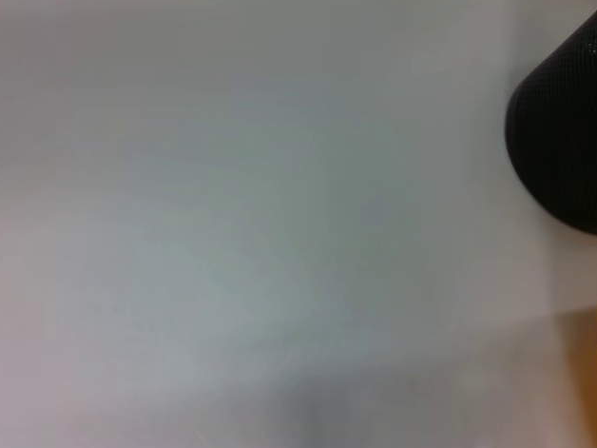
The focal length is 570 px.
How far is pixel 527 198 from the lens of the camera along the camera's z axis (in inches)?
9.13

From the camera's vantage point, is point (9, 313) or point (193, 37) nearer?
point (9, 313)

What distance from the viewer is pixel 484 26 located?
0.829 feet

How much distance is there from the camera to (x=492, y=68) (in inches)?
9.72

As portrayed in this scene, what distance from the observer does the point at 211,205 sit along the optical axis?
0.209 m

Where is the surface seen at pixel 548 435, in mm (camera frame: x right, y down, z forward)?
(89, 76, 206)

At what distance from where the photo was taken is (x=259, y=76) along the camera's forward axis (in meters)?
0.227

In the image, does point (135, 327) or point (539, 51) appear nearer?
point (135, 327)

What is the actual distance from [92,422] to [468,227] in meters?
0.150

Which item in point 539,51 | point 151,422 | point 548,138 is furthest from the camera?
point 539,51

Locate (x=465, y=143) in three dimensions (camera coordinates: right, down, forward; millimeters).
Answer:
(68, -33, 234)

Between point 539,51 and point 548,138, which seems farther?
point 539,51

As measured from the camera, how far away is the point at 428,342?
0.208 metres

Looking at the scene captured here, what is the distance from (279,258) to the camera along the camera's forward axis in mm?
208

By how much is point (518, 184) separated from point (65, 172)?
173mm

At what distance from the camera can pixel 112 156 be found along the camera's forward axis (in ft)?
0.681

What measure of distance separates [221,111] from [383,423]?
0.418 feet

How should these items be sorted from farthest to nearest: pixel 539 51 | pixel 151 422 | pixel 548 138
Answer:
pixel 539 51 > pixel 548 138 > pixel 151 422

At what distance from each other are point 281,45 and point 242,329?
11.4 cm

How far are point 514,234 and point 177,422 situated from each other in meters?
0.143

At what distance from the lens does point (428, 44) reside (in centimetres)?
24.5

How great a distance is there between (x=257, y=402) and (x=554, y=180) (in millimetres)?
136

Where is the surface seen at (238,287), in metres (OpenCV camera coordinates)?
(-0.021, 0.022, 0.202)
